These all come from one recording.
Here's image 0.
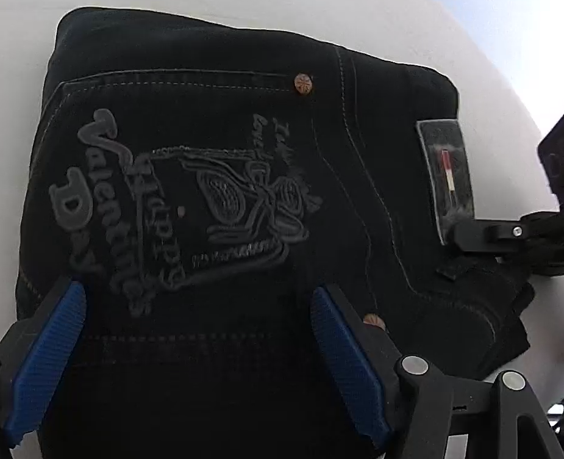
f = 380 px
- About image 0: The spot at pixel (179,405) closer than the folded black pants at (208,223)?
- yes
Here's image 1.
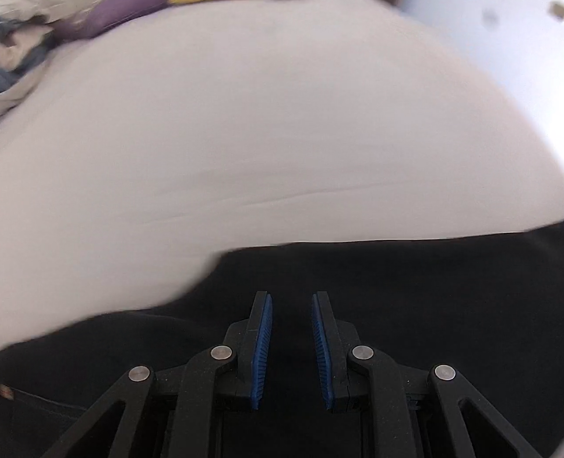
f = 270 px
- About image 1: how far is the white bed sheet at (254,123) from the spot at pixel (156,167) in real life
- 13.4 centimeters
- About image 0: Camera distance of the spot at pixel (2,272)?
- 11.7 centimeters
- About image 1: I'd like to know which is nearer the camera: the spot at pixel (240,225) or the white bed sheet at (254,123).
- the spot at pixel (240,225)
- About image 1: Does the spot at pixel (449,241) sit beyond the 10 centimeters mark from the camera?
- yes
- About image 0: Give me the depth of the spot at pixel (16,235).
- 12.7 centimeters
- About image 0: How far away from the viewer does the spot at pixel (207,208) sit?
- 12.4 centimeters
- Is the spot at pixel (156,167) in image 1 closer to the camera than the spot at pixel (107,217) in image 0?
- no
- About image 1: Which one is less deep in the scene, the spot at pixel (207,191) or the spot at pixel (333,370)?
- the spot at pixel (333,370)
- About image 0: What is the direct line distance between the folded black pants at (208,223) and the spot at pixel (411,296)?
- 9.7 centimeters
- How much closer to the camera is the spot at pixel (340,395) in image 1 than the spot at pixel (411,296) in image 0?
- 9.7 centimeters
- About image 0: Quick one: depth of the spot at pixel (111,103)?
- 11.9 centimeters
